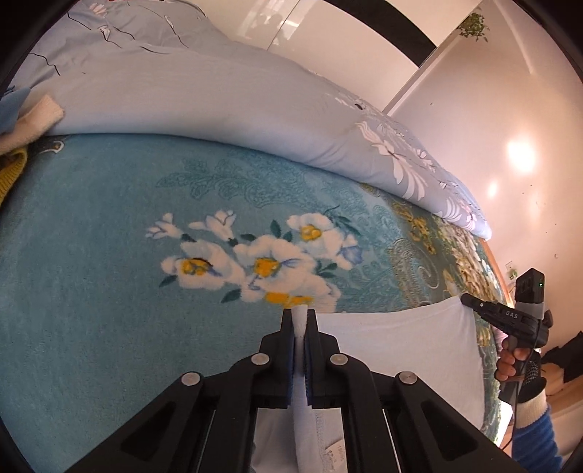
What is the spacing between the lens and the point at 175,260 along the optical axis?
16.8 centimetres

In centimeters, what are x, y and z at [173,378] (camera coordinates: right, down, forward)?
(-8.3, 8.4, 12.0)

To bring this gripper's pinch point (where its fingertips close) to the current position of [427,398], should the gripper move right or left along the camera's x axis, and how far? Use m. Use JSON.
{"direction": "right", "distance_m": 0.042}

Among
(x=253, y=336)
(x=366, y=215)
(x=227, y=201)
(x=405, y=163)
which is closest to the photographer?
(x=253, y=336)

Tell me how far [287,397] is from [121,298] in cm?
14.3

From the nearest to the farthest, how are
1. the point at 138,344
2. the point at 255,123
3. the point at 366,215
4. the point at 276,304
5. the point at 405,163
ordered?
the point at 138,344 < the point at 276,304 < the point at 255,123 < the point at 366,215 < the point at 405,163

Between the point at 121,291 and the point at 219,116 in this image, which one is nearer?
the point at 121,291

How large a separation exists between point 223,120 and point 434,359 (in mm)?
388

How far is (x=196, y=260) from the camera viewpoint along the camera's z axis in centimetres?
17.9

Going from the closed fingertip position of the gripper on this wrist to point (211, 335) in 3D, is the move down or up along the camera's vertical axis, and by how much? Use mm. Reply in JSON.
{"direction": "down", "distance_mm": 25}

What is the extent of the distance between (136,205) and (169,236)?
0.051 meters

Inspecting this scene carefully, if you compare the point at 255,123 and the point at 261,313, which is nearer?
the point at 261,313

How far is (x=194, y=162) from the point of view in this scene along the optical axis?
0.232m

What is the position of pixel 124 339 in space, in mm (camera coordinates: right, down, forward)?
(-120, 59, 115)

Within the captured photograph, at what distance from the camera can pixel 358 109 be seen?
742mm

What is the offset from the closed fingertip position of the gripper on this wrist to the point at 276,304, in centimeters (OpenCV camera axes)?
(-1.6, 0.8, 6.2)

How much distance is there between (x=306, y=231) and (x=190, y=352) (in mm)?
177

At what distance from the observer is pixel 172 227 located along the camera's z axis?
0.181 metres

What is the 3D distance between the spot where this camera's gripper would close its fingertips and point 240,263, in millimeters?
87

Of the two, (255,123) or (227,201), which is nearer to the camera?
(227,201)

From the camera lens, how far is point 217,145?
0.871 feet

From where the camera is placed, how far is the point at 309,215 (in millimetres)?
272

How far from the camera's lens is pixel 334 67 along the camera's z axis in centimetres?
111.2

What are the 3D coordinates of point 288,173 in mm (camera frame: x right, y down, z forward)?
(-9, -116, 300)

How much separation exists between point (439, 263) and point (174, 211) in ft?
1.527

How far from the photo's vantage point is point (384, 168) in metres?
0.373

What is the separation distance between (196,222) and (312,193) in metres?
0.167
